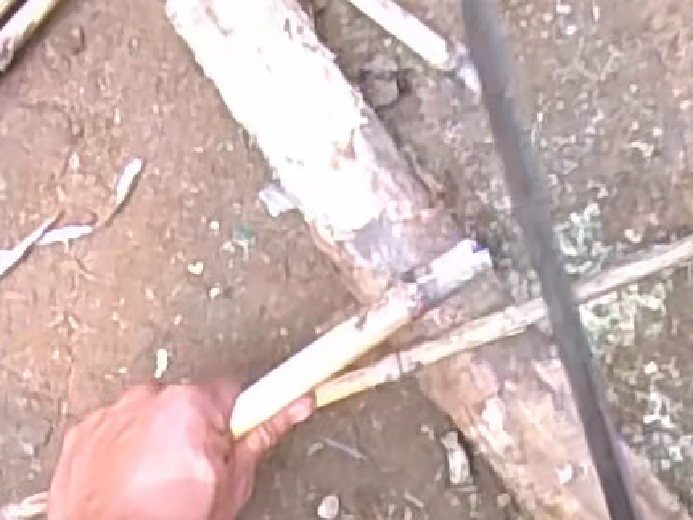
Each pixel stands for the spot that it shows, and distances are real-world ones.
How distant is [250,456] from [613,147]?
276 millimetres

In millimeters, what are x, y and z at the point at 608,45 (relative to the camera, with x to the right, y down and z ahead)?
(145, -118, 623)

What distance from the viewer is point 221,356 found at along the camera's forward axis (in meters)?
0.609

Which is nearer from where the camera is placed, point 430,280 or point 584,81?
point 430,280

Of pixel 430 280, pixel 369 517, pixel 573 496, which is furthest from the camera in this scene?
pixel 369 517

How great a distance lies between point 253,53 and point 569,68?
0.181 meters

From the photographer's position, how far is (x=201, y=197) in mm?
624

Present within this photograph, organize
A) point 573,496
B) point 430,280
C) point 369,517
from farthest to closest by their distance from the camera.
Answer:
point 369,517 → point 573,496 → point 430,280

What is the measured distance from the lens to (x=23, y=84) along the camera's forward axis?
2.092 ft

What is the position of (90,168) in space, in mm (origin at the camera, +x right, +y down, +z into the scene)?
(-151, -54, 629)

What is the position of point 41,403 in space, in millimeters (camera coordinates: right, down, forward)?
(-180, 84, 617)

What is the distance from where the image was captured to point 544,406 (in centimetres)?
54.5

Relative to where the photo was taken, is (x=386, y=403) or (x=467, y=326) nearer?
(x=467, y=326)

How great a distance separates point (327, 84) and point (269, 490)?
0.225 meters

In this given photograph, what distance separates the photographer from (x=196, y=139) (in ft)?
2.060

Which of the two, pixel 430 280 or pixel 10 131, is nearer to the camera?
pixel 430 280

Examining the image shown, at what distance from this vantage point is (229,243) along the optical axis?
0.619 m

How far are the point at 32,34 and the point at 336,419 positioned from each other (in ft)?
0.935

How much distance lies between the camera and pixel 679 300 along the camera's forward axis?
598 mm

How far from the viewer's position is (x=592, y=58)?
2.042ft

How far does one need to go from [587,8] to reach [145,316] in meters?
0.304

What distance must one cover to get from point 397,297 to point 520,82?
199 mm

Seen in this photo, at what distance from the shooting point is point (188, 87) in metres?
0.631
